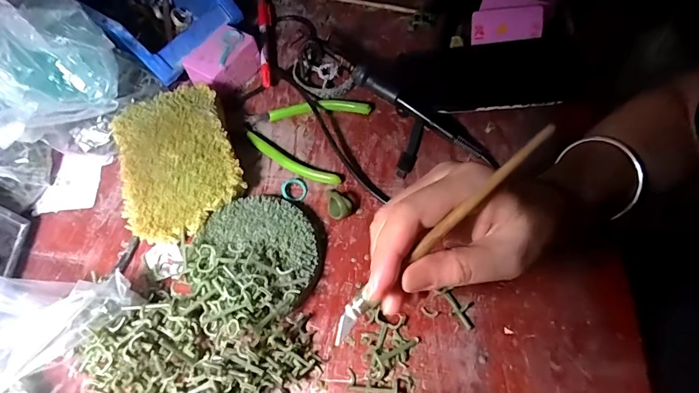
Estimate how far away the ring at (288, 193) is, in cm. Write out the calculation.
Edge pixels: (280, 189), (307, 189)
True span across the view ≈ 2.5 cm
Apparent span = 307 - 280 = 27 px
Focal length ≈ 400 px
Depth = focal length × true span / apparent span = 400 × 2.5 / 27 = 37.0 cm
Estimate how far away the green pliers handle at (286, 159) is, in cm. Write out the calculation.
Edge pixels: (246, 136), (340, 183)
True span across the view ≈ 9.9 cm
Apparent span = √((340 - 246)² + (183 - 136)²) = 105 px
Depth = focal length × true span / apparent span = 400 × 9.9 / 105 = 37.7 cm
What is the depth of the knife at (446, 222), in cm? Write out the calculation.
Edge pixels: (335, 335), (551, 123)
True span across the view ≈ 15.7 cm
Apparent span = √((551 - 335)² + (335 - 123)²) = 303 px
Depth = focal length × true span / apparent span = 400 × 15.7 / 303 = 20.7 cm
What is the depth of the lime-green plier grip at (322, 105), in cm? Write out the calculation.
Edge pixels: (268, 113), (370, 105)
True span across the view ≈ 10.5 cm
Apparent span = √((370 - 268)² + (113 - 105)²) = 102 px
Depth = focal length × true span / apparent span = 400 × 10.5 / 102 = 41.2 cm
